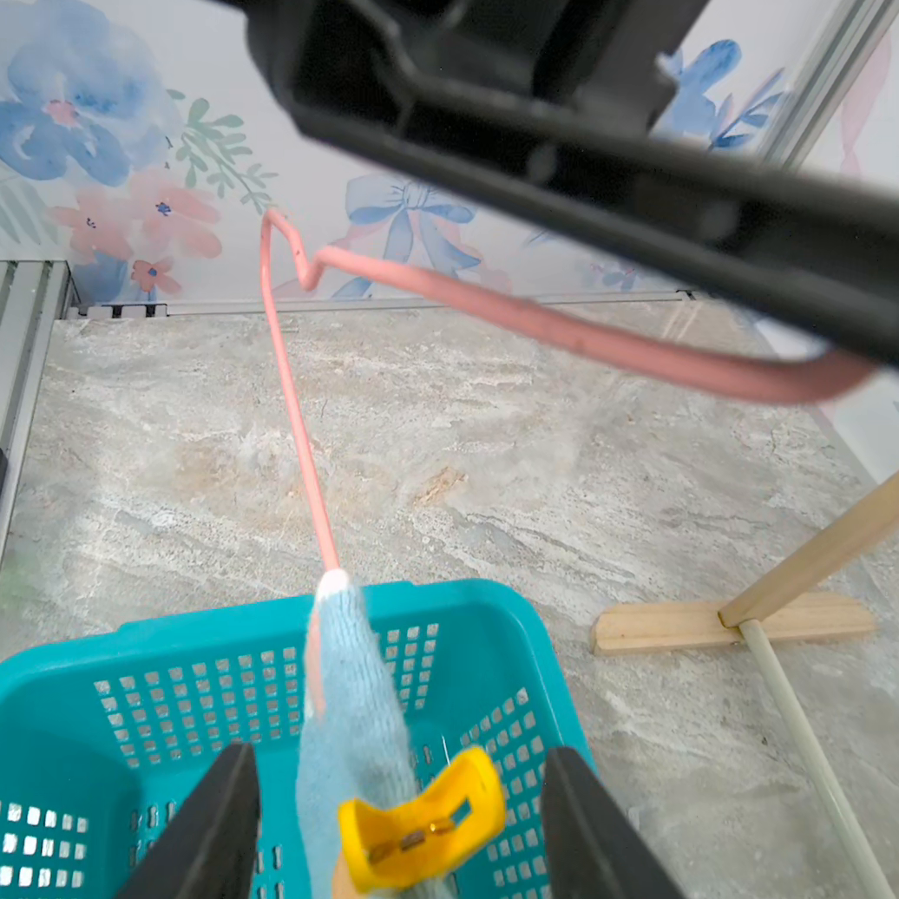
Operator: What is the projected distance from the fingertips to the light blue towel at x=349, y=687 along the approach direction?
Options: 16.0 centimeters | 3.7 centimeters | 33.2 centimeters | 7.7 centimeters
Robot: 3.7 centimeters
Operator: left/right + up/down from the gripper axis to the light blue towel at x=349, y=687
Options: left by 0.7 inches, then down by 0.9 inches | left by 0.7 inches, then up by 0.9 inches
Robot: left by 0.7 inches, then down by 0.9 inches
